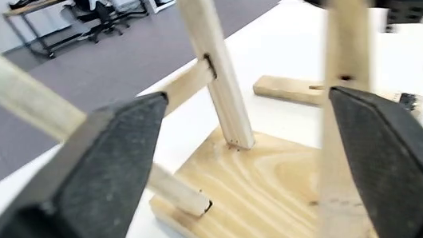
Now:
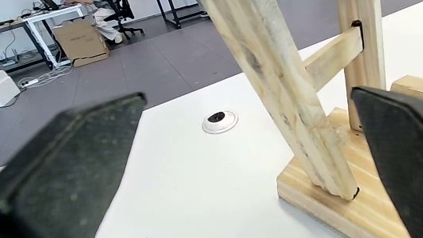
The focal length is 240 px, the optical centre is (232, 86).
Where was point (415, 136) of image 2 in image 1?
on the gripper
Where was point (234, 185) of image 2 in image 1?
hidden
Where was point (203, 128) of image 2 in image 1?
hidden
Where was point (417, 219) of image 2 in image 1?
on the gripper
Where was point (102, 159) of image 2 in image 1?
on the gripper
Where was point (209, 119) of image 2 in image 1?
hidden
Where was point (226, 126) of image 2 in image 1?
hidden
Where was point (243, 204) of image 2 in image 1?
out of view
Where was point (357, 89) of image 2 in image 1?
on the gripper
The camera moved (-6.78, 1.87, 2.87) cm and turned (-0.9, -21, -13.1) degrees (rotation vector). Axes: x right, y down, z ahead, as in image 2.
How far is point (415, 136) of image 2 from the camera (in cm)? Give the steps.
In image 1: it moves with the camera, so can't triangulate
Depth ≈ 6.3 cm
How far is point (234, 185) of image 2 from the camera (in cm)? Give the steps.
In image 1: hidden, so can't triangulate
Depth ≈ 27.7 cm
